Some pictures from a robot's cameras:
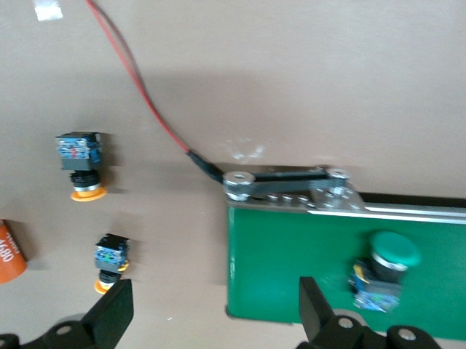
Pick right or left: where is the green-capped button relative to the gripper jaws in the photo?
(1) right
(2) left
(1) right
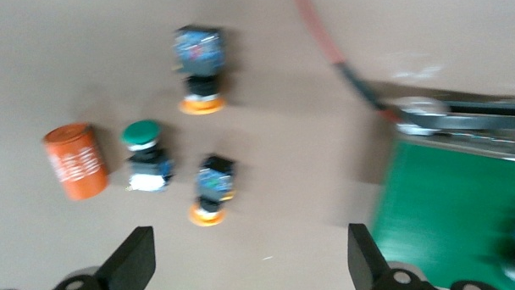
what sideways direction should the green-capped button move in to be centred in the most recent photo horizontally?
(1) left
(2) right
(2) right
